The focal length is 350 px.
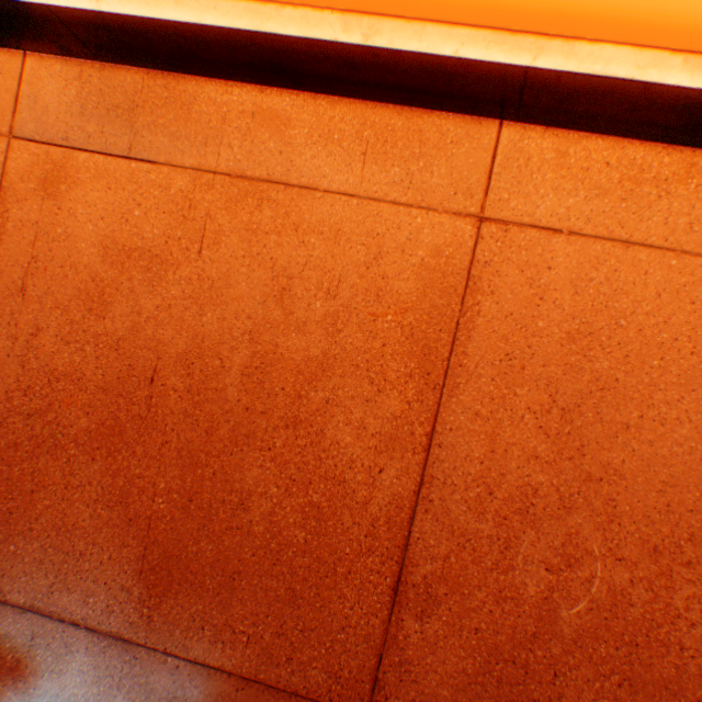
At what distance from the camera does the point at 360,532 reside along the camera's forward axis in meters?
1.03

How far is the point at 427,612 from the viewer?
1014 millimetres

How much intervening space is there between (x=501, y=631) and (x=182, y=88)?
1.87 metres

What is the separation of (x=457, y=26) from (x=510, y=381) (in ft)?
2.89

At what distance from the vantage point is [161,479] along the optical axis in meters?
1.10

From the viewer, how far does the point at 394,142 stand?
3.36 ft

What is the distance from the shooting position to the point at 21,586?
1.15 metres

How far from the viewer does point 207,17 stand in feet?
2.88

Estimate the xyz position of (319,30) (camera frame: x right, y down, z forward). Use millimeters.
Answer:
(-76, -777, 850)

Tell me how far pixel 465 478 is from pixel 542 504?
218 mm

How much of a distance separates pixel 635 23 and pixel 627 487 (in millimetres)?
1121

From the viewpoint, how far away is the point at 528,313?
0.99 meters

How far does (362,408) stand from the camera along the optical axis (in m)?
1.03

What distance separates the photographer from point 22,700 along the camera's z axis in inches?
45.1

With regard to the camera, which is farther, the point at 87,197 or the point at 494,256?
the point at 87,197

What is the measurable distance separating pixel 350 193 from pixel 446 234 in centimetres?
31

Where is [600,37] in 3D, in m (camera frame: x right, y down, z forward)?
(0.56, -0.70, 0.79)

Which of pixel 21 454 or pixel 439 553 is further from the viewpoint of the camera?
pixel 21 454

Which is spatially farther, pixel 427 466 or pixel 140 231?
pixel 140 231

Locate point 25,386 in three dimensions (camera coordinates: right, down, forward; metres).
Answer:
(-1.06, 0.12, 1.14)

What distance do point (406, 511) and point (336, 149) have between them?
1.08 meters
